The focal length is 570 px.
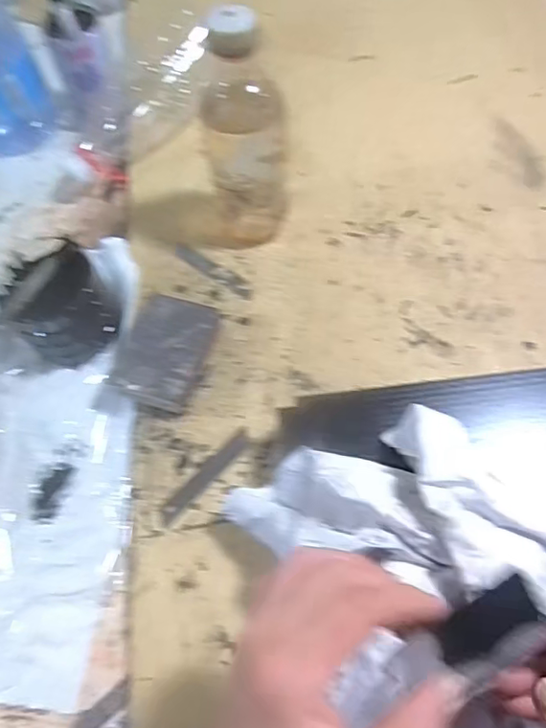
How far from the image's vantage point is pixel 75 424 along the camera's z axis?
51.4cm

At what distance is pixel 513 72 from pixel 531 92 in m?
0.04

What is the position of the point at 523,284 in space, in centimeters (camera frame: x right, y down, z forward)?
(24.2, -7.7, 54.7)

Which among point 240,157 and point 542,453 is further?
point 240,157

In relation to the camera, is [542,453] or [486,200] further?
[486,200]

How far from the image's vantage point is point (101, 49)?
62.5 cm

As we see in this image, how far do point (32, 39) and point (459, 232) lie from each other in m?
0.53

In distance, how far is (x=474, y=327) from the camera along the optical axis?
524 mm

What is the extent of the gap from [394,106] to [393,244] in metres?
0.21

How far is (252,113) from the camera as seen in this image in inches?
18.70

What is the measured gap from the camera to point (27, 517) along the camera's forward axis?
0.47 metres

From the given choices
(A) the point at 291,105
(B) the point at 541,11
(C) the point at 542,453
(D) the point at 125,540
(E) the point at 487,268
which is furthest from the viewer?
(B) the point at 541,11

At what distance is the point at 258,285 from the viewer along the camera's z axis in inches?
22.04

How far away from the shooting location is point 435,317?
0.53 meters

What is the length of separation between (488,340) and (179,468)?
299 millimetres

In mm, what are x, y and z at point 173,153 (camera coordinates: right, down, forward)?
(-115, -244, 658)

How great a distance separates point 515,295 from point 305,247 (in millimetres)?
209

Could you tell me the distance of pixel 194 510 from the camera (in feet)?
1.50

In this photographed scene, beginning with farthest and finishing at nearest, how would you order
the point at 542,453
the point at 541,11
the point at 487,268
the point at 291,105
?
1. the point at 541,11
2. the point at 291,105
3. the point at 487,268
4. the point at 542,453

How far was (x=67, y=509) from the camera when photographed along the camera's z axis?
18.79 inches

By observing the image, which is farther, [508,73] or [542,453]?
[508,73]

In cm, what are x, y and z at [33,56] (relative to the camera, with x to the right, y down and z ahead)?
(-27.7, -35.6, 65.4)

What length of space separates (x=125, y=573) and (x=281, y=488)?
0.15 m
